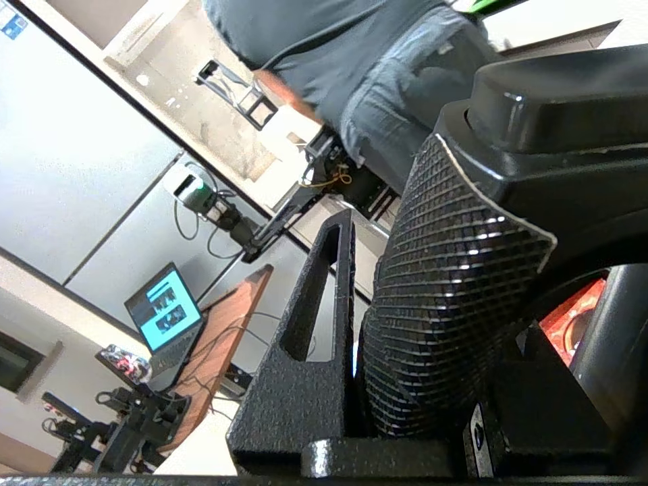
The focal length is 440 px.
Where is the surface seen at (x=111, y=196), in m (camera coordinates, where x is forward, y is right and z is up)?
(1.451, -0.671, 0.146)

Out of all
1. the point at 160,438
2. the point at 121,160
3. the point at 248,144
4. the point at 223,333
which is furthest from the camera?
the point at 248,144

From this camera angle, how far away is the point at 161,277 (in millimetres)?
1400

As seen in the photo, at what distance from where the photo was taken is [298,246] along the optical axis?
5.310 ft

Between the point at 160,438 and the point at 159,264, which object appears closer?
the point at 160,438

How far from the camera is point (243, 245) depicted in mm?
1336

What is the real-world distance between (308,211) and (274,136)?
1.134 feet

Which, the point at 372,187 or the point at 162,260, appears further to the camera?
the point at 162,260

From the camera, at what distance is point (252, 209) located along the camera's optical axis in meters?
1.56

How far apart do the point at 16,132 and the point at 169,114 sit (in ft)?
1.46

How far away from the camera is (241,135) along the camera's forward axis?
179.8cm

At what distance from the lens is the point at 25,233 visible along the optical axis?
1.45 m

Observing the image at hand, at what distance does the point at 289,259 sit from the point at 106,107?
0.75 metres

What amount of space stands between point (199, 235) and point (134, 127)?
390mm

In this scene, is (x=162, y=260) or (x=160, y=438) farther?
(x=162, y=260)

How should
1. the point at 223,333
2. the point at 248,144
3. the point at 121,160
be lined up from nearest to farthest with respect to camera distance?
the point at 223,333, the point at 121,160, the point at 248,144

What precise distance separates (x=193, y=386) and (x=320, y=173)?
2.144ft

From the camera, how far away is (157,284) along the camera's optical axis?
141.9 cm

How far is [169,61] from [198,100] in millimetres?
167

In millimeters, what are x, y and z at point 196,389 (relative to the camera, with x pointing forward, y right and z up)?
(1056, -300, -347)

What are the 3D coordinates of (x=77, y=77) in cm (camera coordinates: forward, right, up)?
(134.7, -71.9, 48.7)

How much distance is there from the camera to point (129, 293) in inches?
61.22

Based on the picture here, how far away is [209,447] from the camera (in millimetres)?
365
